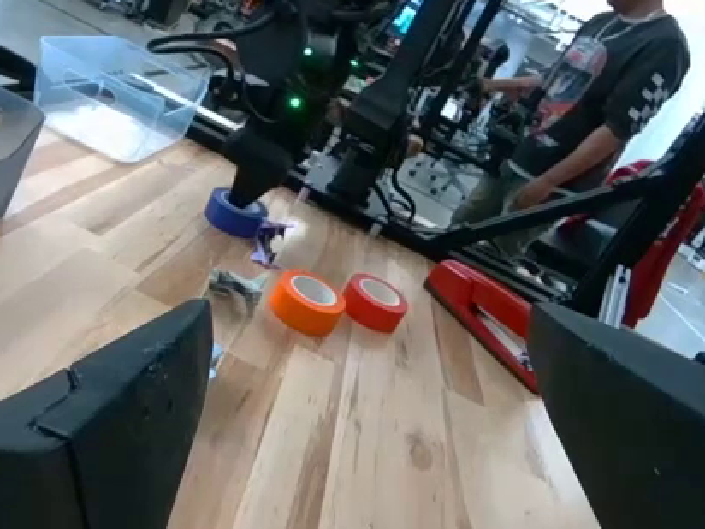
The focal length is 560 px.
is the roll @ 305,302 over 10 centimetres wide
No.
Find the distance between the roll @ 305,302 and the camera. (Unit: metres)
0.46 metres.
